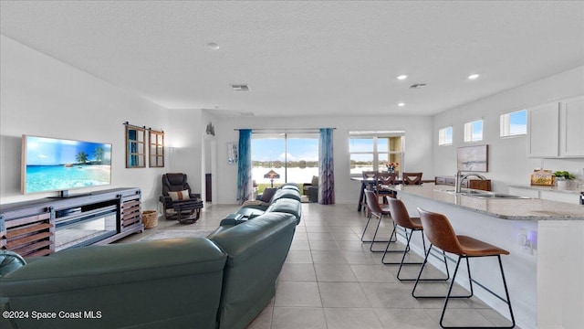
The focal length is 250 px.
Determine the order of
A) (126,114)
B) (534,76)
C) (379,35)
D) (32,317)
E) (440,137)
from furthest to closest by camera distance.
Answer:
(440,137) > (126,114) > (534,76) > (379,35) > (32,317)

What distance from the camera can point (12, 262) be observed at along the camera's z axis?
3.65ft

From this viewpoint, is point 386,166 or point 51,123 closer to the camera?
point 51,123

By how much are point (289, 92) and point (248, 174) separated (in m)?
3.27

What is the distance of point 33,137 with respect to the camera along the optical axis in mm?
2881

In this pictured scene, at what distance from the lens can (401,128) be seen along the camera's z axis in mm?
7590

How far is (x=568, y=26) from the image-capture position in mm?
2504

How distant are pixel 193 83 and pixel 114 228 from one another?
2.62m

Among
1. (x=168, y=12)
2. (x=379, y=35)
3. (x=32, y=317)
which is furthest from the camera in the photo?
(x=379, y=35)

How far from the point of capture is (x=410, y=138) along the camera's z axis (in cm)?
759

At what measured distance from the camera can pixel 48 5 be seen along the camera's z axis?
7.11 ft

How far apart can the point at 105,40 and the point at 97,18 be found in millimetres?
488

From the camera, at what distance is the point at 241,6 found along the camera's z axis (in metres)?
2.20

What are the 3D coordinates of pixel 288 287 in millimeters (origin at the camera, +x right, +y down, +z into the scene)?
(-32, 1227, 2514)

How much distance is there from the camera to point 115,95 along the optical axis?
4465 millimetres

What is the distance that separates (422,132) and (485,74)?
3799 millimetres

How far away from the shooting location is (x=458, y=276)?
102 inches

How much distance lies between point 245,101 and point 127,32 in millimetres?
3074

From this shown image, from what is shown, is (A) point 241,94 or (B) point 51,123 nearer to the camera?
(B) point 51,123

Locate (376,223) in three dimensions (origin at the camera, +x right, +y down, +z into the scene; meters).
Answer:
(1.73, 1.21, 5.16)

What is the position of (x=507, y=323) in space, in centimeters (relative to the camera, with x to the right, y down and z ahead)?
(167, 123, 195)

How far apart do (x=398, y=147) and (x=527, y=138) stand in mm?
3616

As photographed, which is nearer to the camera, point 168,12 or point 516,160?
point 168,12
